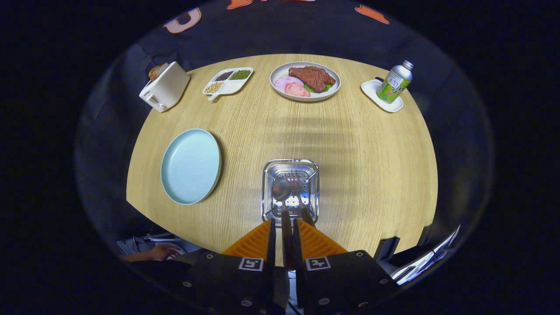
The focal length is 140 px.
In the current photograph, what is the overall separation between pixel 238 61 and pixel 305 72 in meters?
0.354

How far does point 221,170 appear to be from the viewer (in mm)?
311

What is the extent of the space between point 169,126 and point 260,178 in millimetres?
416

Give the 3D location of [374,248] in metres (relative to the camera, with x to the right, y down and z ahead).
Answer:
(0.212, 0.228, 0.222)

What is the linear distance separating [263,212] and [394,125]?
0.422 meters

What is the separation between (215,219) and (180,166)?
186 mm

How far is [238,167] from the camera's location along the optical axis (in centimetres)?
30.7

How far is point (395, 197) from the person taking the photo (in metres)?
0.250

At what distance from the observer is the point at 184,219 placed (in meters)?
0.292

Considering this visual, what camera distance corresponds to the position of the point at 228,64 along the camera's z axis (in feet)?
1.497

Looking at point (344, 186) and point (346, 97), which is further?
point (346, 97)

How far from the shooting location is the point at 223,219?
0.283 metres

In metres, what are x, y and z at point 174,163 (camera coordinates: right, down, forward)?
(-0.307, 0.001, 0.320)

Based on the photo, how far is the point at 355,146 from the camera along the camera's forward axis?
0.293 metres

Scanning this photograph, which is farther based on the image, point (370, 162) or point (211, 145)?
point (211, 145)

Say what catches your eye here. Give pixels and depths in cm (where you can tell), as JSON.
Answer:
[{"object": "small divided dish", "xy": [227, 82], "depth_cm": 38.3}, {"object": "table", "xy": [350, 175], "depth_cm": 27.8}, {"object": "plate", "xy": [191, 166], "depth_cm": 31.4}, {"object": "little white tray", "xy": [372, 89], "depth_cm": 33.0}, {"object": "wire holder", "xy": [291, 191]}, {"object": "bottle", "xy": [395, 82]}]

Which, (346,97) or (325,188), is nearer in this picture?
(325,188)

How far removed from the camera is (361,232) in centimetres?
24.1
